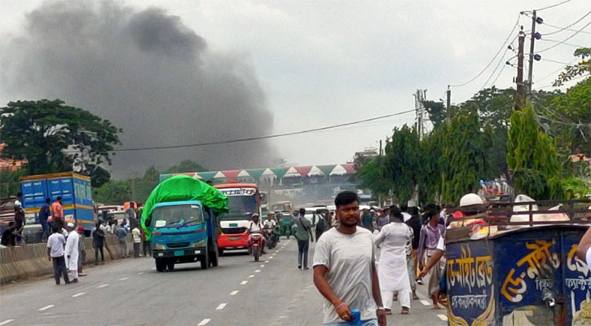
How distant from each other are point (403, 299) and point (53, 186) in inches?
1260

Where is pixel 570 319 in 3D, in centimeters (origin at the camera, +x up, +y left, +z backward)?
(-148, -260, -988)

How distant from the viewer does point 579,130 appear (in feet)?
160

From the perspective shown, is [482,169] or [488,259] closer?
[488,259]

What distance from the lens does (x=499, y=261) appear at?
1023 centimetres

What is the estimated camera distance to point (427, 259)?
1742 centimetres

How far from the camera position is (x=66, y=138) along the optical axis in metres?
78.0

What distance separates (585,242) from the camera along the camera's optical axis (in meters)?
5.25

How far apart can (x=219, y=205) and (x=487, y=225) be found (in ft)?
82.9

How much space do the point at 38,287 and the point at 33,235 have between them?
1605 centimetres

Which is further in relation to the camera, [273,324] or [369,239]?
[273,324]

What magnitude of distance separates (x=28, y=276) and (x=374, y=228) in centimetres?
1512

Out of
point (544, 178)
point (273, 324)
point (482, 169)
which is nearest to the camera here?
point (273, 324)

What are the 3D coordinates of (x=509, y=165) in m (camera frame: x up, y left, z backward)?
(-0.10, -7.79, -38.09)

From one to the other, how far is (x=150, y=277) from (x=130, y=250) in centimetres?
2316

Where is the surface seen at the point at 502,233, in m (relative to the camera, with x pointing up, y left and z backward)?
(-0.69, -2.03, -10.22)

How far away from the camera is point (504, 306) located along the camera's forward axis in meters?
10.2

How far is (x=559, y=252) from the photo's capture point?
33.1 ft

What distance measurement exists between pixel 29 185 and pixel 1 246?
14.9m

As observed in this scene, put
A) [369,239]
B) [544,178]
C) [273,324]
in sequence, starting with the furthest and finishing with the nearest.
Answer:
[544,178], [273,324], [369,239]

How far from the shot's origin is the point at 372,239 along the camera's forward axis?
8.40m

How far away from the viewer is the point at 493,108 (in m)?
79.6

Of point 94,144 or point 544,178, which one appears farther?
point 94,144
